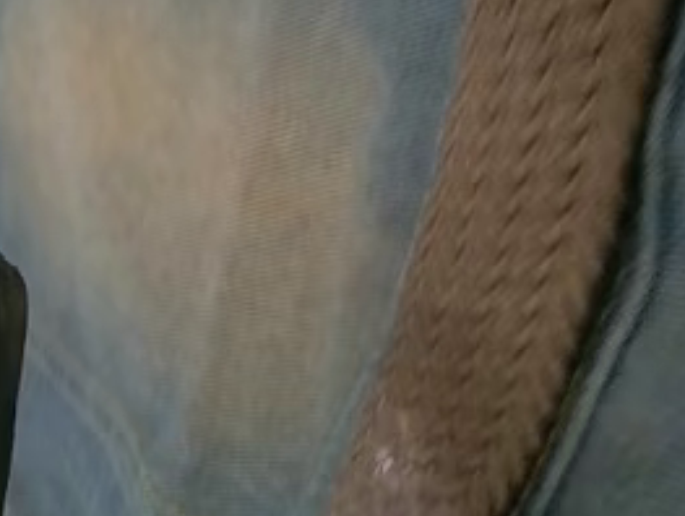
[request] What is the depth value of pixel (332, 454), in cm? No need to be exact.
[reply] 16 centimetres
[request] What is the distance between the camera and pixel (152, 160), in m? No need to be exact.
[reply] 0.21 metres
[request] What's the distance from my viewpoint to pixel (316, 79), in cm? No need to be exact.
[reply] 16 centimetres
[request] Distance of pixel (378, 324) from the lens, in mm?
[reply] 149 millimetres
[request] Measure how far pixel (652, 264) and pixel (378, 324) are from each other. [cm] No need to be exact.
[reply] 5 centimetres
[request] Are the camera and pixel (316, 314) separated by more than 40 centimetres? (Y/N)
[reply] N
